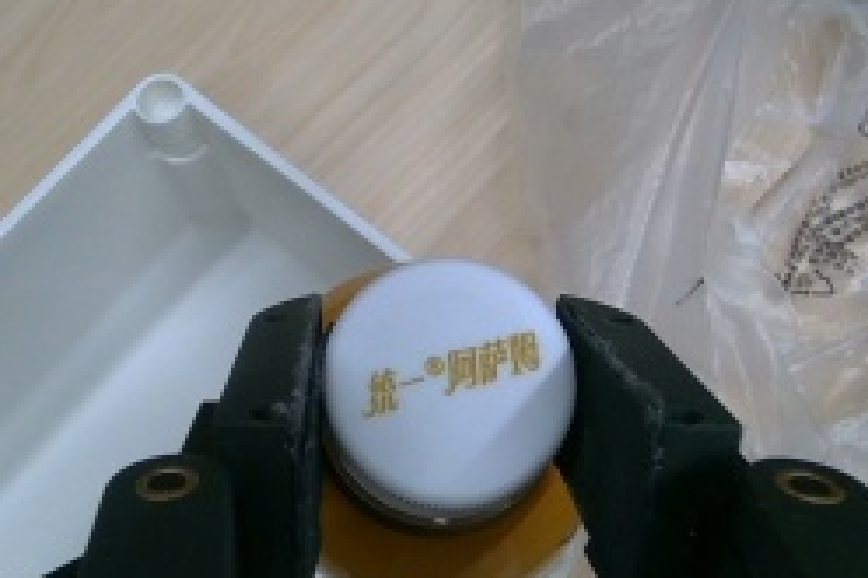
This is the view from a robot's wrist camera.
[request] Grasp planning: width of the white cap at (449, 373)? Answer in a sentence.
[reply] The breadth of the white cap at (449, 373) is about 0.030 metres.
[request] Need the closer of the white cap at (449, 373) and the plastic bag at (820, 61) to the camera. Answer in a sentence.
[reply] Between the white cap at (449, 373) and the plastic bag at (820, 61), the one that comes first in depth is the white cap.
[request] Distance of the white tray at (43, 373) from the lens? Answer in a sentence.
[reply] The estimated depth of the white tray at (43, 373) from the camera is 0.303 metres.
